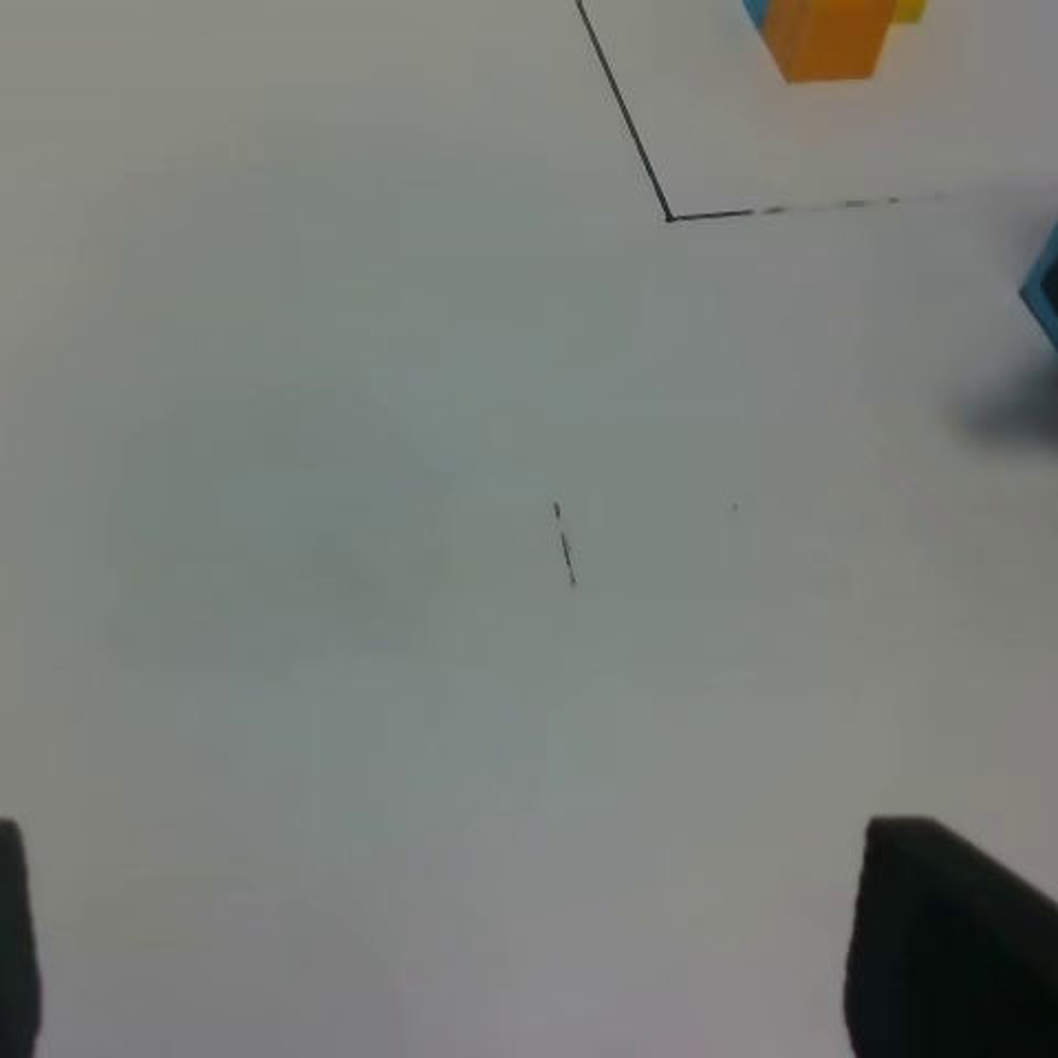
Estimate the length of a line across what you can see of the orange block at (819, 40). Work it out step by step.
True size ≈ 4.9 cm
Opposite edges: (768, 40), (882, 40)
Apparent size = 882 - 768 = 114 px
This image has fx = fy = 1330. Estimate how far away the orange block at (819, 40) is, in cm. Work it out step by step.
Depth = focal length · true size / apparent size = 1330 · 4.9 / 114 = 57.2 cm
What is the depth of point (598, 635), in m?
0.42
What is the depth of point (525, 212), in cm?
53.5
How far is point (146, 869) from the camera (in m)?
0.37
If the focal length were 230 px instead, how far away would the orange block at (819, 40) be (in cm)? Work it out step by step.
Depth = focal length · true size / apparent size = 230 · 4.9 / 114 = 9.9 cm
